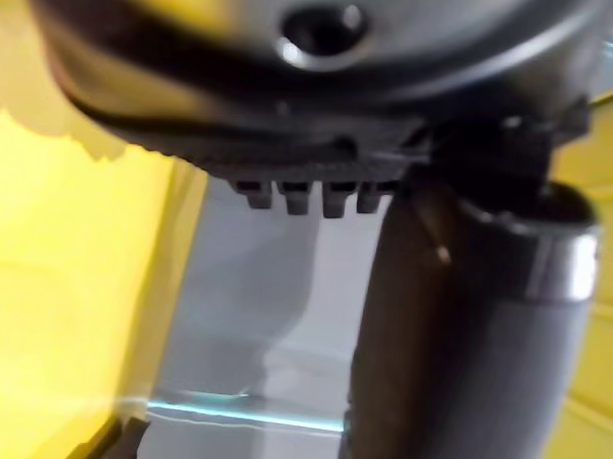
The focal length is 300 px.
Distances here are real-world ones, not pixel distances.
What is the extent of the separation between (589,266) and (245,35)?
0.060 m

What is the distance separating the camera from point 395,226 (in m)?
0.061

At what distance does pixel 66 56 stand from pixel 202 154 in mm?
24

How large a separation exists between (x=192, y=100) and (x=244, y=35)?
0.012 m

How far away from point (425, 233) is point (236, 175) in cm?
4.6

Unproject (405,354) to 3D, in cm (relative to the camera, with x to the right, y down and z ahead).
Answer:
(1.9, 2.4, 5.6)

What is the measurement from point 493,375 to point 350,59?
0.175ft

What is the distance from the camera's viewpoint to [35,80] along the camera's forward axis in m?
0.139

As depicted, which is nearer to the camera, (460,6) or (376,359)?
(460,6)

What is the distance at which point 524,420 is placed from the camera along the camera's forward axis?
1.90 inches

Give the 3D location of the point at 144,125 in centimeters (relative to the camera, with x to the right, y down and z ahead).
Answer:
(-2.8, -1.8, 5.4)

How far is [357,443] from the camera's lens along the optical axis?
75 millimetres

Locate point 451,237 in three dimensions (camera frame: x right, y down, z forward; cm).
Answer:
(2.4, 0.1, 4.9)

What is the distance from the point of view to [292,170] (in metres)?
0.068

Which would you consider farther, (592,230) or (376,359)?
(376,359)

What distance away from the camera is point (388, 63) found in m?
0.045

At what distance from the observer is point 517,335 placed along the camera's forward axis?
0.045 m

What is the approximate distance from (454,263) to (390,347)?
0.91 inches

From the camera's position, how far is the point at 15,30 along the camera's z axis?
0.121 m

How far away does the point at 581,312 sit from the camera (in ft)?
0.144
